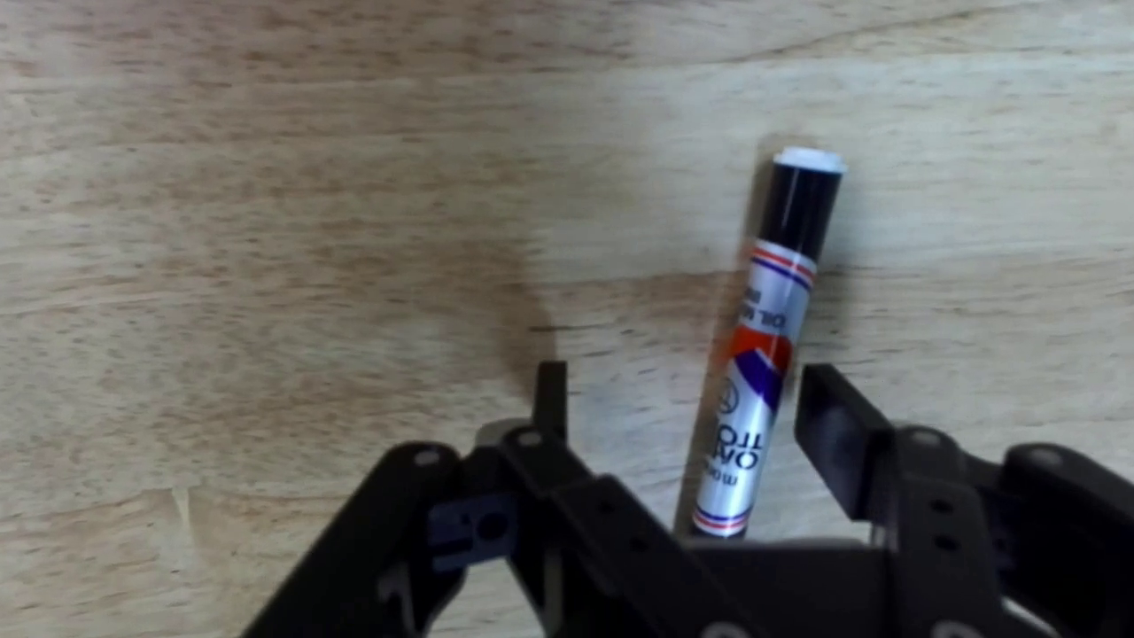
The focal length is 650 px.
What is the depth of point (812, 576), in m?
0.091
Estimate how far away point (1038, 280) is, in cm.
17.6
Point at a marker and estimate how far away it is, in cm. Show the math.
Pixel: (809, 169)
Opposite edges: (733, 335), (793, 350)
Size in the image = √((793 - 733)² + (350 - 335)²) = 62 px
True size ≈ 1.5 cm
Depth = focal length · true size / size in the image = 650 · 1.5 / 62 = 15.7 cm
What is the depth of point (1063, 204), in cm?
17.0
